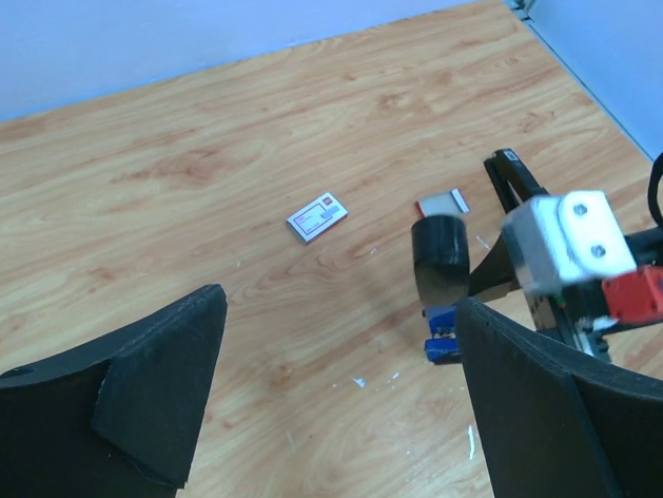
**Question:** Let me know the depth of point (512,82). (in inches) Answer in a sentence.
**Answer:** That's 27.5 inches.

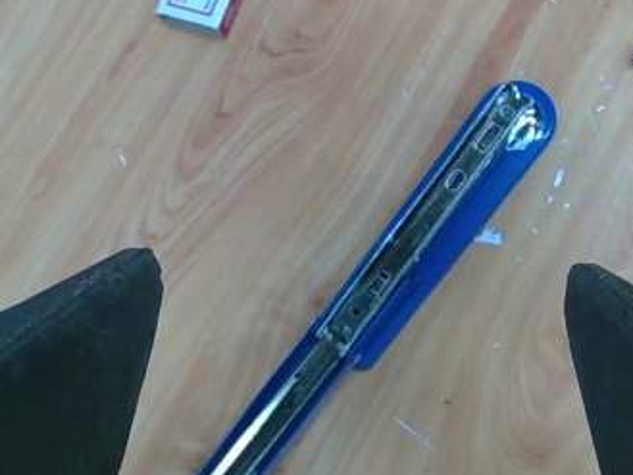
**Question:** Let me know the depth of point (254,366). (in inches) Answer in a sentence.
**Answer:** That's 14.3 inches.

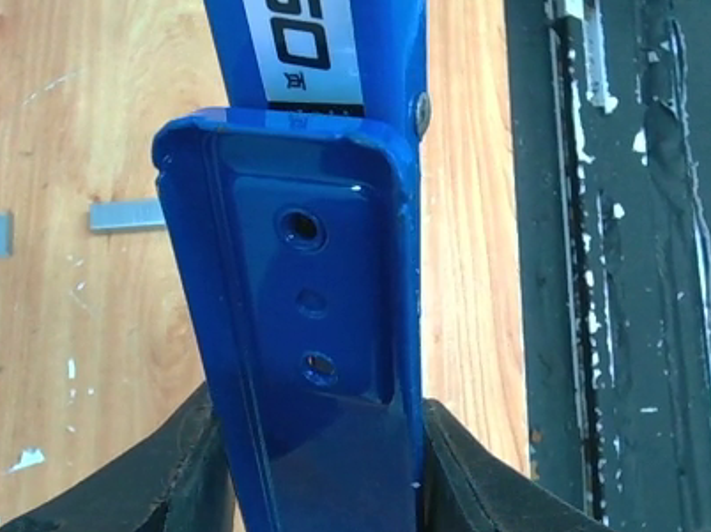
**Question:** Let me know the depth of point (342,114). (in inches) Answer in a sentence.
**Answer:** That's 3.3 inches.

